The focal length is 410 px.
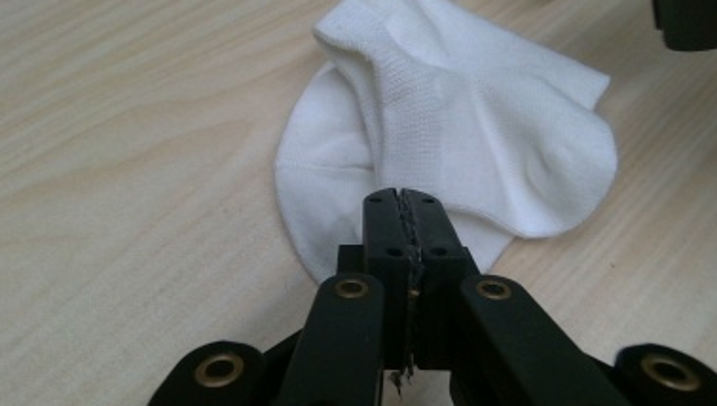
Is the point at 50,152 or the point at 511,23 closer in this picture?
the point at 50,152

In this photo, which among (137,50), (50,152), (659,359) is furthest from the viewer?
(137,50)

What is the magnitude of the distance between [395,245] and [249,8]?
0.124m

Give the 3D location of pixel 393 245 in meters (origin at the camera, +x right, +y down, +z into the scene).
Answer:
(0.006, 0.008, 0.076)

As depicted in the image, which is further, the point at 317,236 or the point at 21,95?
the point at 21,95

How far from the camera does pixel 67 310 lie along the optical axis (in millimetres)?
104

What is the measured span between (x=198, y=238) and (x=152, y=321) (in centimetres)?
2.4

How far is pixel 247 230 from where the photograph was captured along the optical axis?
0.116 metres

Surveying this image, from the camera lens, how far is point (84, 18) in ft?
0.488

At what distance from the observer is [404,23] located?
0.377ft

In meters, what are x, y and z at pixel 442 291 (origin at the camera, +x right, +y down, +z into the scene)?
(0.015, 0.016, 0.073)

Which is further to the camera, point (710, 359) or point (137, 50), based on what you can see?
point (137, 50)

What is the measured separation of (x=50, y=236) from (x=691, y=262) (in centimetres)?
18.2

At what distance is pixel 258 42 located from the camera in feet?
0.487

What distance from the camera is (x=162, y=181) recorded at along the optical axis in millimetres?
121

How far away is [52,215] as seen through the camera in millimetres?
114

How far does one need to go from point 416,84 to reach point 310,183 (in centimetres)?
3.7

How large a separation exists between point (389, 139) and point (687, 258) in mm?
96

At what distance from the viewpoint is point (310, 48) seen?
148 millimetres

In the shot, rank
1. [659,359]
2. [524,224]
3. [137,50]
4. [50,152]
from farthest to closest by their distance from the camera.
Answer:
[137,50] → [50,152] → [524,224] → [659,359]

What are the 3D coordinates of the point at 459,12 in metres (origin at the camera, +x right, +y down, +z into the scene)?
(0.032, -0.060, 0.130)

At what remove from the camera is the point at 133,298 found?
0.106 m

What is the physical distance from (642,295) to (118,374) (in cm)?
13.8
